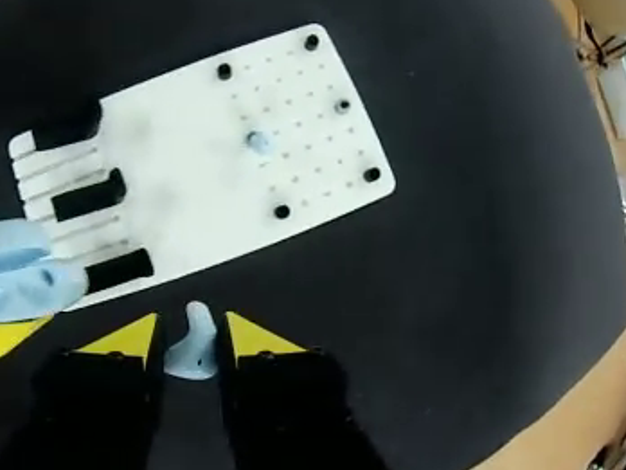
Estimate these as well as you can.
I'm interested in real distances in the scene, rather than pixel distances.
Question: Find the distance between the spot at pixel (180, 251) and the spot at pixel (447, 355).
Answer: 26.2 cm

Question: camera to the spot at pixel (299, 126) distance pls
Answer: 29.6 cm

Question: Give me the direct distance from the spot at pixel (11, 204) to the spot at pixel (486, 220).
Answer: 43.3 cm

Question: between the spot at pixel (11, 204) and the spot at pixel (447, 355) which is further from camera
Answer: the spot at pixel (447, 355)

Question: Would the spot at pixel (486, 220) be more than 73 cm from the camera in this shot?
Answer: no

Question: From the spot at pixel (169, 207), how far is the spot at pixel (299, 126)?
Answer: 12.0 cm

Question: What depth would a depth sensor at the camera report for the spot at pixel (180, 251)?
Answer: 27.7 cm

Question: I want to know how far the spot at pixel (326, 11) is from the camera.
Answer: 30.5 cm

